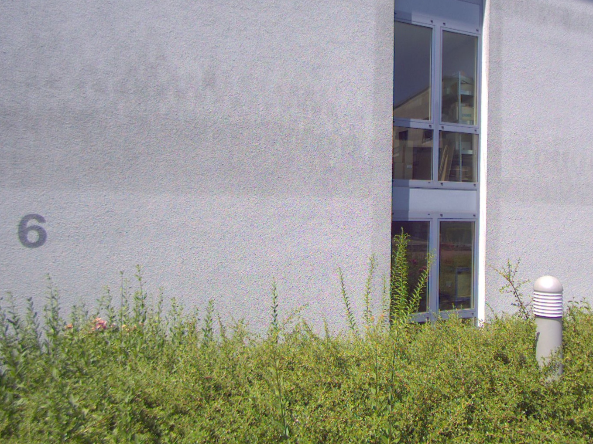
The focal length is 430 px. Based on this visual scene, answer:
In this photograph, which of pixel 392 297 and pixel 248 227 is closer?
pixel 248 227

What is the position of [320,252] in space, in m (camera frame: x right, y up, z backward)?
(0.38, -0.45, -6.58)

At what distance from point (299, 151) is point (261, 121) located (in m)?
0.70

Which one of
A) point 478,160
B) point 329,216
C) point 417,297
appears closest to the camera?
point 329,216

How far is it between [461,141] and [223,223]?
180 inches

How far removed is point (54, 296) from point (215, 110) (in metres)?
3.04

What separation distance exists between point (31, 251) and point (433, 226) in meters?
7.03

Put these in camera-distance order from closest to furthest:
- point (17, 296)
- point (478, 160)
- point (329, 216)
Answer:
point (17, 296) → point (329, 216) → point (478, 160)

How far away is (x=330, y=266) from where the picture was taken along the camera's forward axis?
6.64m

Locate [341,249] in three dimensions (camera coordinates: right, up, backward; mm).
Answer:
(709, -405, -6621)

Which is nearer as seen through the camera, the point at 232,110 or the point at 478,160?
the point at 232,110

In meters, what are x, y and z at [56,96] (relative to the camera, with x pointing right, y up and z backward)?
(-2.89, 1.46, -5.52)

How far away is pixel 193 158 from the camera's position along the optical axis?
6.02 meters

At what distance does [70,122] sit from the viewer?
559 cm

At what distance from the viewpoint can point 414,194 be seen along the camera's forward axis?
7.18 metres

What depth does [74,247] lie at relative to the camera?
5645 mm

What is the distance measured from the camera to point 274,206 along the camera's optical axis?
6.34 m

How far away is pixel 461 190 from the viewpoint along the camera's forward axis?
7442mm

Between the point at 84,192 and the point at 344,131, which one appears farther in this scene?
the point at 344,131

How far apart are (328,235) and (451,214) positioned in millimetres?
2406

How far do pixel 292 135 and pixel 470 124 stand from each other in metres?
3.44

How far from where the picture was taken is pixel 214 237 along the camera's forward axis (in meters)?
6.11

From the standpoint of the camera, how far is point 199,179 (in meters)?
6.04
